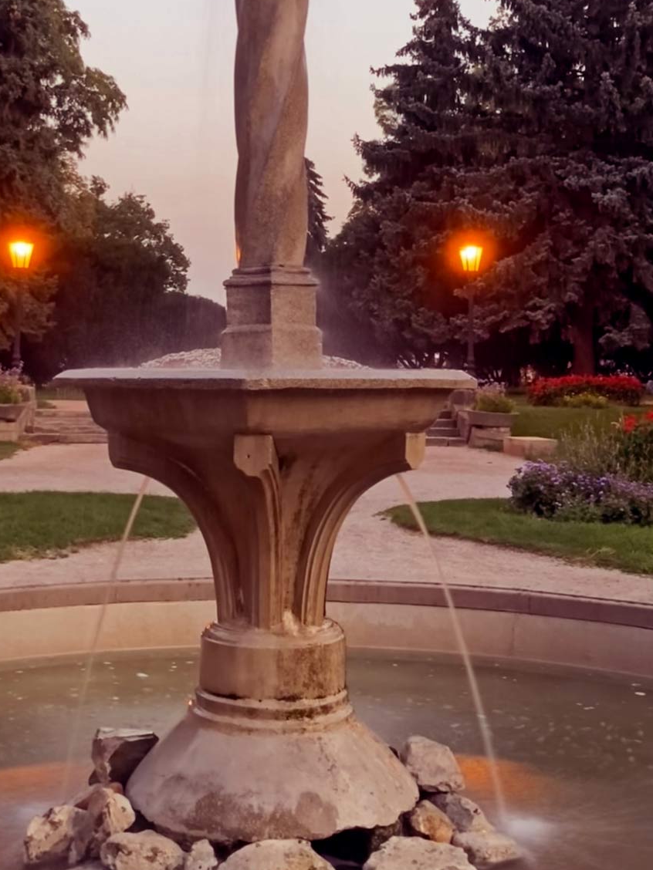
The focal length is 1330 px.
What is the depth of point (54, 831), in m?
4.668
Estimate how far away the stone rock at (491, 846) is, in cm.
470.3
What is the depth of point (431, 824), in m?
4.789
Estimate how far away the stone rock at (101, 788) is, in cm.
492.6
